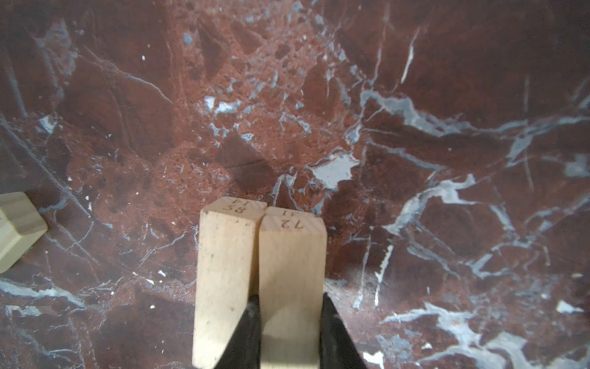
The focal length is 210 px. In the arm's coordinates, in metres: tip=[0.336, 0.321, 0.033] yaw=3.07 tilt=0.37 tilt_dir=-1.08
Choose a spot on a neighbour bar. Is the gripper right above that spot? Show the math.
Neighbour bar: pixel (223, 271)
Going straight down, the gripper lands at: (285, 304)
Gap right in the image: about -0.025 m
Gap up in the image: about 0.017 m
Image right, in the arm's axes = (cos(yaw), sin(yaw)) = (cos(3.07), sin(3.07)) = (-0.997, 0.072)
Image up, in the arm's axes = (-sin(yaw), cos(yaw)) = (-0.072, -0.997)
Move = gap right * image right + gap up * image up = -0.025 * (-0.997, 0.072) + 0.017 * (-0.072, -0.997) = (0.024, -0.019) m
Goal = tip + move = (0.336, 0.321) + (0.024, -0.019) = (0.360, 0.302) m
Length of the move = sqrt(0.024^2 + (-0.019)^2) = 0.031 m
Lined up (within 0.02 m)? 0.031 >= 0.02, so no
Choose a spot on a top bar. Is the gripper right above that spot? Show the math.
Top bar: pixel (292, 255)
Going straight down, the gripper lands at: (285, 304)
Gap right in the image: about 0.005 m
Gap up in the image: about 0.028 m
Image right, in the arm's axes = (cos(yaw), sin(yaw)) = (cos(3.07), sin(3.07)) = (-0.997, 0.072)
Image up, in the arm's axes = (-sin(yaw), cos(yaw)) = (-0.072, -0.997)
Move = gap right * image right + gap up * image up = 0.005 * (-0.997, 0.072) + 0.028 * (-0.072, -0.997) = (-0.007, -0.028) m
Goal = tip + move = (0.336, 0.321) + (-0.007, -0.028) = (0.329, 0.293) m
Length of the move = sqrt((-0.007)^2 + (-0.028)^2) = 0.029 m
Lined up (within 0.02 m)? 0.029 >= 0.02, so no
